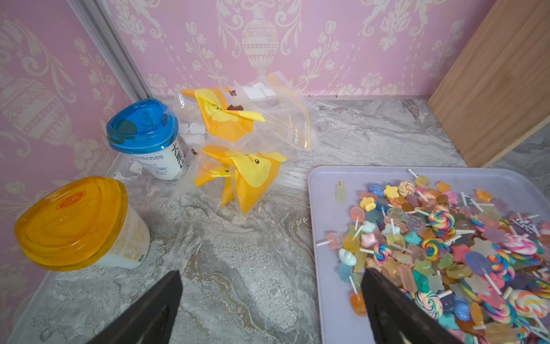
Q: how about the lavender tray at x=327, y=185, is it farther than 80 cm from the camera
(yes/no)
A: no
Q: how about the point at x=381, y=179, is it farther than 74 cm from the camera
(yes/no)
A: no
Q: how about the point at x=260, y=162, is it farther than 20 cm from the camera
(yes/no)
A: yes
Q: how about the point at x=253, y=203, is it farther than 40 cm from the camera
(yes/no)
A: no
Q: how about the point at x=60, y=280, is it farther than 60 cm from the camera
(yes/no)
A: no
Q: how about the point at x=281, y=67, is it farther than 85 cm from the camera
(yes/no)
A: no
